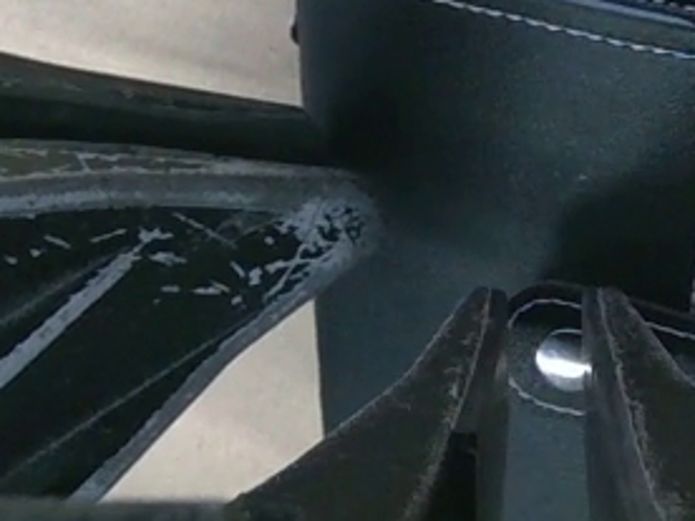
The depth of point <290, 129> is 6.7 in.
Out of point <404, 197> and point <263, 416>, closest to the camera is point <404, 197>.
Of point <36, 187> and point <263, 69>, the one nearer the lens is point <36, 187>.
The photo places point <177, 220> at a depth of 5.7 in.
In camera coordinates, point <28, 124> has a depth of 6.0 in.
The vector from point <28, 124> to point <36, 187> has a length of 1.0 in.
